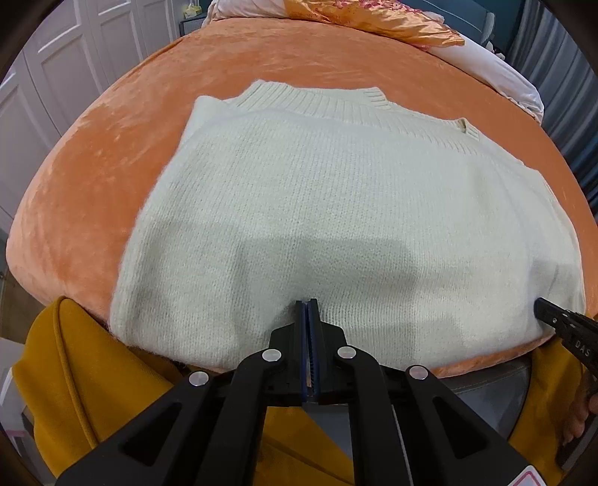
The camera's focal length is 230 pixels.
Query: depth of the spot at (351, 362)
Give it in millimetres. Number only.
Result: 69
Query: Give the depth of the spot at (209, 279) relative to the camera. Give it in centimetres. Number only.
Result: 10.5
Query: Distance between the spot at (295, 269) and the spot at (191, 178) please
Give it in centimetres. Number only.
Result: 7.9
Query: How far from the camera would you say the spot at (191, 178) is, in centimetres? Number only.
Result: 11.8
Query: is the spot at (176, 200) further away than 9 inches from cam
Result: no
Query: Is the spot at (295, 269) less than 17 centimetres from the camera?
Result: yes
